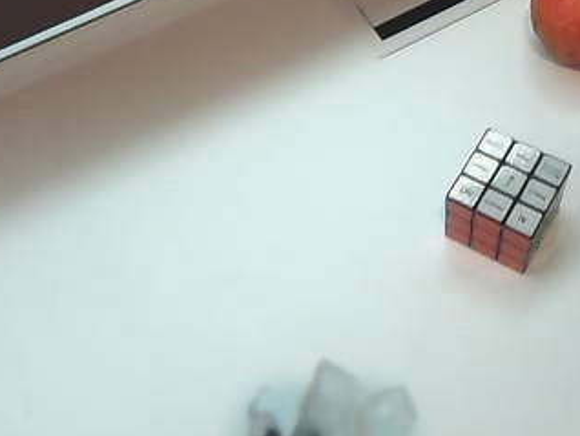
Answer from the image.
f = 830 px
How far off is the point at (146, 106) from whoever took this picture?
24.3 inches
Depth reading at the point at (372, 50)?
24.0 inches
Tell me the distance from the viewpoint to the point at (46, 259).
22.6 inches
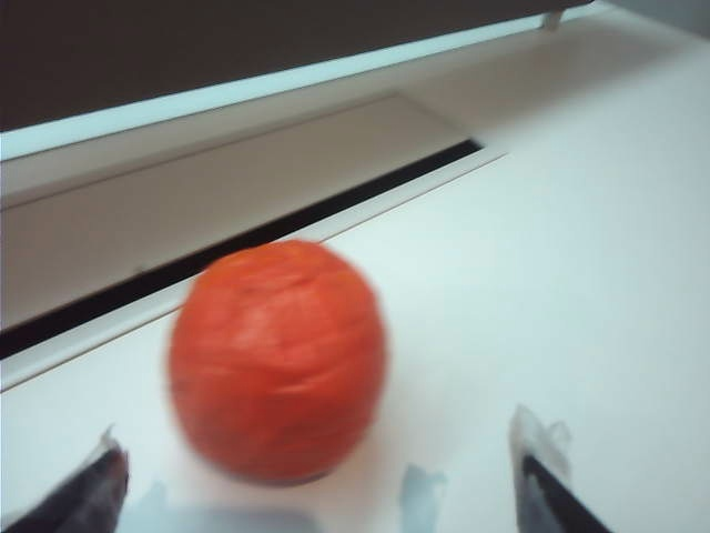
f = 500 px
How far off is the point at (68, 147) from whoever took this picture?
11.5 inches
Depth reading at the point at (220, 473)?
6.7 inches
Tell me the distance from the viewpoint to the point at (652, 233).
12.3 inches
